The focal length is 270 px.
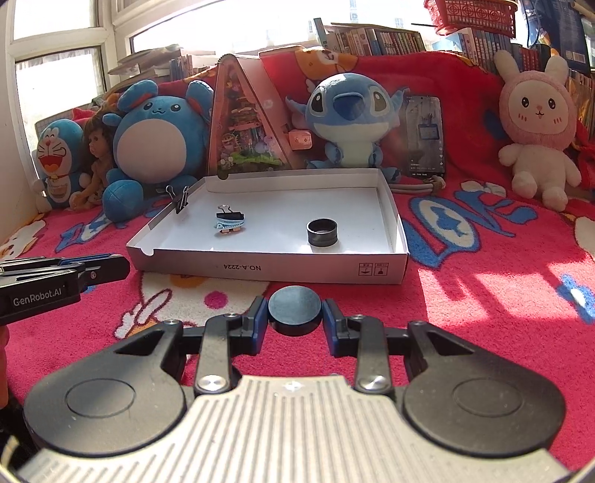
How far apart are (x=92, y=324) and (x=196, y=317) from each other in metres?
0.125

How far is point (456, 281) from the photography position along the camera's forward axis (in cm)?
23.0

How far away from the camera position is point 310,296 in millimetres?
135

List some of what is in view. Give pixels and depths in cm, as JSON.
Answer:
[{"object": "black disc", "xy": [295, 310], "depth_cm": 12.8}]

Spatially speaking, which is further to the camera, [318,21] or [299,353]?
[318,21]

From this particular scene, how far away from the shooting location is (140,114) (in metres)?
0.433

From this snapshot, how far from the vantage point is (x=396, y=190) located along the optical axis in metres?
0.409

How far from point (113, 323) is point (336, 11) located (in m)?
0.844

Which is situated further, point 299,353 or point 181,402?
point 299,353

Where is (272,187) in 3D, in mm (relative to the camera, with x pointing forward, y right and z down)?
(452, -34, -81)

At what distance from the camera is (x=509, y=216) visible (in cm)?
31.0

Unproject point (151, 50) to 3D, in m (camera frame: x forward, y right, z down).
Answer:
(0.499, -0.348, -0.455)

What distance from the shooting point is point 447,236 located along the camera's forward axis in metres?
0.291

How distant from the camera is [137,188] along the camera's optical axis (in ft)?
1.412

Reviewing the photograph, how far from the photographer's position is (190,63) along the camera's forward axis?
504 millimetres

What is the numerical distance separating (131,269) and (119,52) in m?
0.930

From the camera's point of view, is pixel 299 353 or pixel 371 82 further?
pixel 371 82

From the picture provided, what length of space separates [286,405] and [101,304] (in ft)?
0.967
